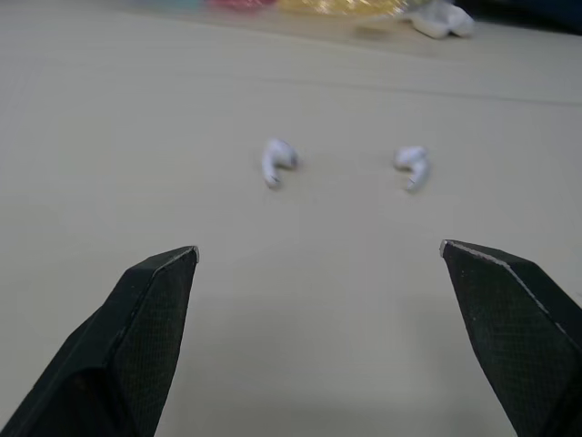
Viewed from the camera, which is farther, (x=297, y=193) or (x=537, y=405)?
(x=297, y=193)

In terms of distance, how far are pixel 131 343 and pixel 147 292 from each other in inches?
0.41

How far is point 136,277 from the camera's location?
0.07m

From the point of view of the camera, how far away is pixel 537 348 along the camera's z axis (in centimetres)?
6.4

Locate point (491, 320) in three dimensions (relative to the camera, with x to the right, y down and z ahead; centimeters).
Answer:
(4.4, 2.2, 7.9)

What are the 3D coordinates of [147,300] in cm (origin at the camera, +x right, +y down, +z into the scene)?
(-2.9, 1.6, 6.9)

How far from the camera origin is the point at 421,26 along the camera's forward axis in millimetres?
396

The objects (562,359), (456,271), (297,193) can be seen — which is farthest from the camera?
(297,193)

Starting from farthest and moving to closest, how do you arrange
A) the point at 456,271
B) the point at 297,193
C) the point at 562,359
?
the point at 297,193, the point at 456,271, the point at 562,359

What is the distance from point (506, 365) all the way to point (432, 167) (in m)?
0.15

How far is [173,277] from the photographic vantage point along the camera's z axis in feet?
0.27

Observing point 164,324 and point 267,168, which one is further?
point 267,168

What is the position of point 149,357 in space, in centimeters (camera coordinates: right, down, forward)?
(-2.8, 2.7, 6.9)

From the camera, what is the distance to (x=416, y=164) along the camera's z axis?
0.657ft

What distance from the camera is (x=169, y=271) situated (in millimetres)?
81

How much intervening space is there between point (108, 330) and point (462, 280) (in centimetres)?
8.3

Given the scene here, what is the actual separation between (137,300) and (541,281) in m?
0.08

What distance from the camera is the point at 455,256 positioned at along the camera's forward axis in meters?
0.10

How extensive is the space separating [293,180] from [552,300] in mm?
141

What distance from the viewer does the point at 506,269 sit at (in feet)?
0.25

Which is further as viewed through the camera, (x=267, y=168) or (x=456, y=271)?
(x=267, y=168)

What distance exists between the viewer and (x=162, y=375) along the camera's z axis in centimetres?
7.4
